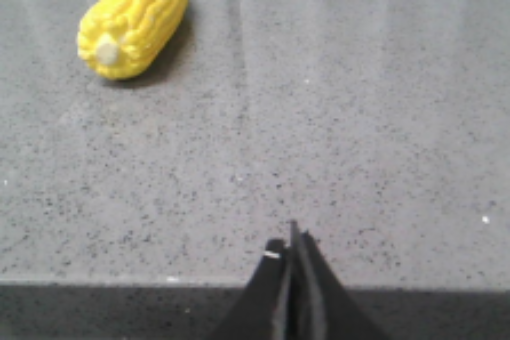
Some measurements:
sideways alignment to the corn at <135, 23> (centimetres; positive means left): 9.8
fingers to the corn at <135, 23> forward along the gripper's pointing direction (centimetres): 19.0
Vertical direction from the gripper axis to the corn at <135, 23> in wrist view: up
